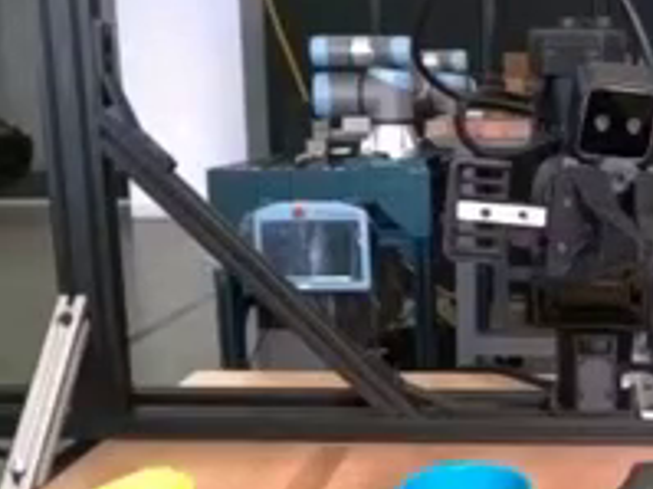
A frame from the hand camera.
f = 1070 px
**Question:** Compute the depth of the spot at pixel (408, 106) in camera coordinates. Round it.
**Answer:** about 2.85 m

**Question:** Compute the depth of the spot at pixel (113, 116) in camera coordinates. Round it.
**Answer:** about 0.79 m

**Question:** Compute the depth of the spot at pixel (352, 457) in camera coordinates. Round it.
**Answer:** about 0.74 m

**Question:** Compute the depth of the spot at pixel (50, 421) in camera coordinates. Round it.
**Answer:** about 0.74 m

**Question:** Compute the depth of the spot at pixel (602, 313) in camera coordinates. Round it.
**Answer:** about 0.72 m

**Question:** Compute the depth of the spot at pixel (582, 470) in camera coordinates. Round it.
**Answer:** about 0.67 m

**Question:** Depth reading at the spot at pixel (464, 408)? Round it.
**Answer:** about 0.77 m

